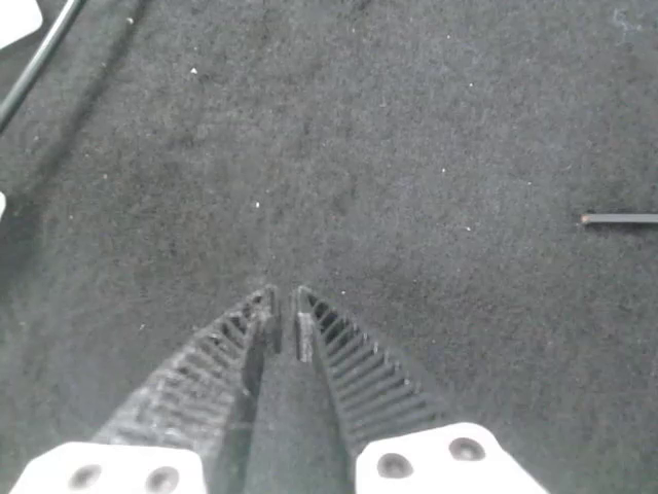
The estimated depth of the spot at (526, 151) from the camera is 14.2 centimeters.
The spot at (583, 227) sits 14.0 centimeters from the camera.
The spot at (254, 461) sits 14.6 centimeters from the camera.
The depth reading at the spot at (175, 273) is 14.8 centimeters.
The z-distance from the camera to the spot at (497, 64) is 14.3 centimeters.
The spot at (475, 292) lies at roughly 14.2 centimeters from the camera.
